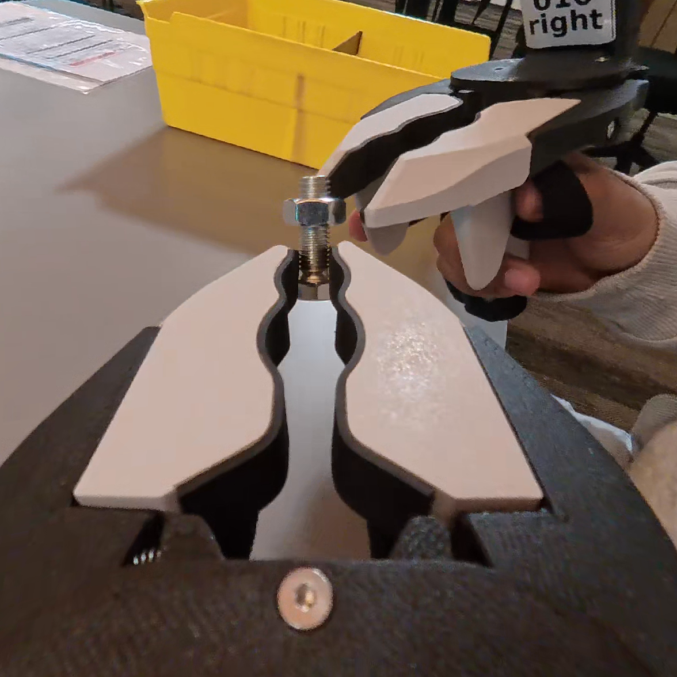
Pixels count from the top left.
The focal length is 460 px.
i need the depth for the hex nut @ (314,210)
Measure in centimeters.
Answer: 12.8 cm
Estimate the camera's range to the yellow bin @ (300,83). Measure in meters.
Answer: 0.345 m
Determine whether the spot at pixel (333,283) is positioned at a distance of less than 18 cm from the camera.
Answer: yes
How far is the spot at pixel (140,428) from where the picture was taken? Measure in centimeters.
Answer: 7.4 cm
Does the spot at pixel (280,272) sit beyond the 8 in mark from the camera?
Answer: no
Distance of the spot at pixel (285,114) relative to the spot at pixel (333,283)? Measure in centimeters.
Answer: 31.1 cm
